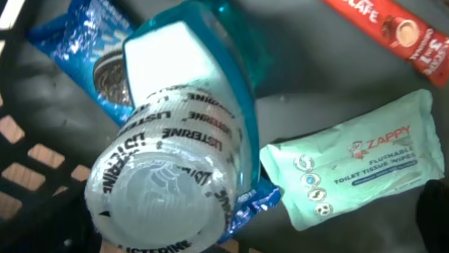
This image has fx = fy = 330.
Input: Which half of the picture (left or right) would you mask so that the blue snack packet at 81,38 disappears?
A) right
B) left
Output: B
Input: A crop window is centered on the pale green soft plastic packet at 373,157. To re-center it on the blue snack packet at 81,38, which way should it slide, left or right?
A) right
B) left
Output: B
